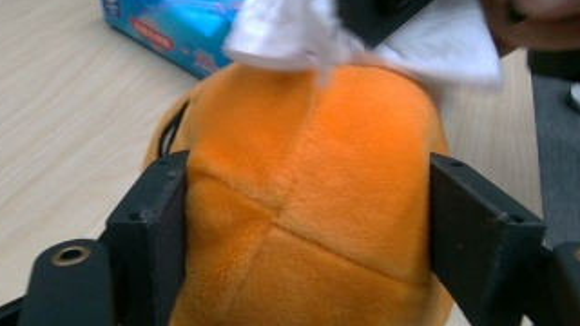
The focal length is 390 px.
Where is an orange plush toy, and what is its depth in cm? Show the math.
Location: (314, 292)
Opposite edges: (187, 219), (428, 213)
Apparent span = sqrt((428 - 187)^2 + (219 - 213)^2) = 241 px
Physical span ≈ 5.3 cm
Depth = focal length * physical span / apparent span = 390 * 5.3 / 241 = 8.6 cm
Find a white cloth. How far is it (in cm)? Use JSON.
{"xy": [290, 37], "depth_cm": 9.7}
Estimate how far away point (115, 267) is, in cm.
6.7
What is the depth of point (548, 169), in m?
1.115
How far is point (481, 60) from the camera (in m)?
0.105
